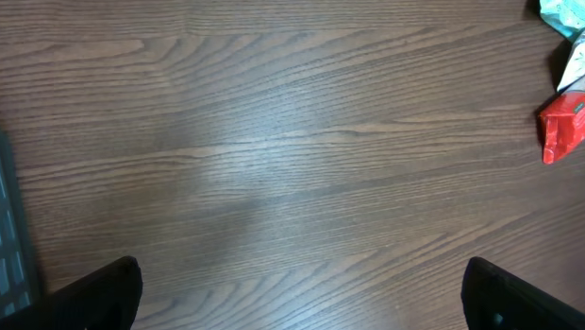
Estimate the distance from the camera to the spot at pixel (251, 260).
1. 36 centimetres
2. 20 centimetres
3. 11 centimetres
1.
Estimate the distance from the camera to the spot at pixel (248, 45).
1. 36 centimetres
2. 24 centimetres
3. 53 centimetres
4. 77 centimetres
1.
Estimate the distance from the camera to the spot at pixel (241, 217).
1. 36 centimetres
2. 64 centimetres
1.
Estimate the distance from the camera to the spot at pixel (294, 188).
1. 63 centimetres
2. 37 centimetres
2.
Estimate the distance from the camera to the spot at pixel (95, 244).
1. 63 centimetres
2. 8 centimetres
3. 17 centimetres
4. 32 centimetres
4.
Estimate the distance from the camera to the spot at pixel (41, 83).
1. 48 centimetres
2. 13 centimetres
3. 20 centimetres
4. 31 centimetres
4.
